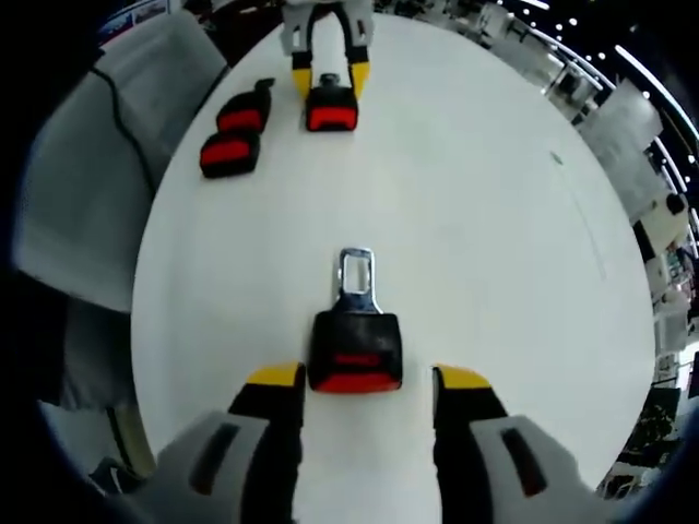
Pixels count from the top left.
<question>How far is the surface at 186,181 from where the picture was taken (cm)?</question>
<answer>Estimated at 16.5 centimetres.</answer>
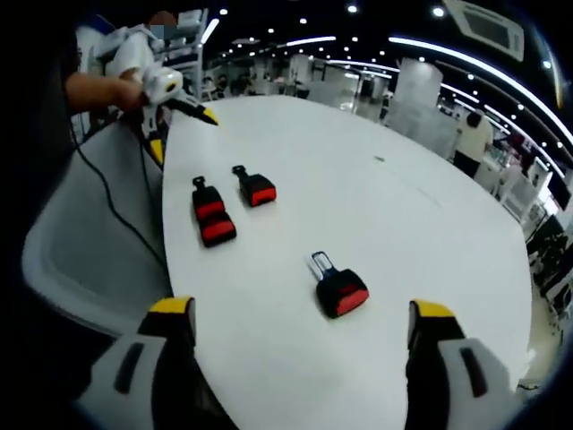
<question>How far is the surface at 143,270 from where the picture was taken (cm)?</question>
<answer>Estimated at 18.7 centimetres.</answer>
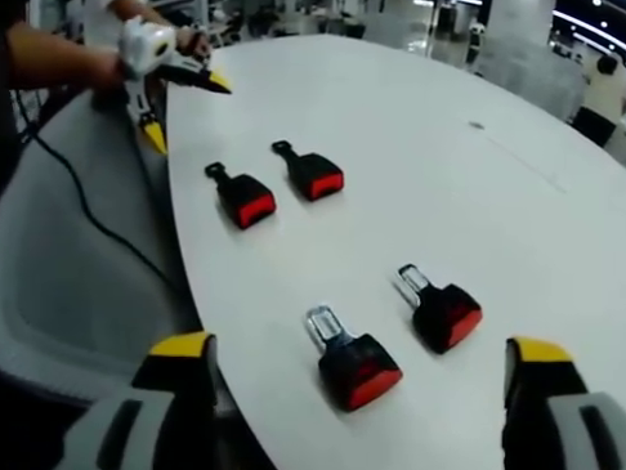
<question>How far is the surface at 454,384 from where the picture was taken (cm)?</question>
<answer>Estimated at 17.9 centimetres.</answer>
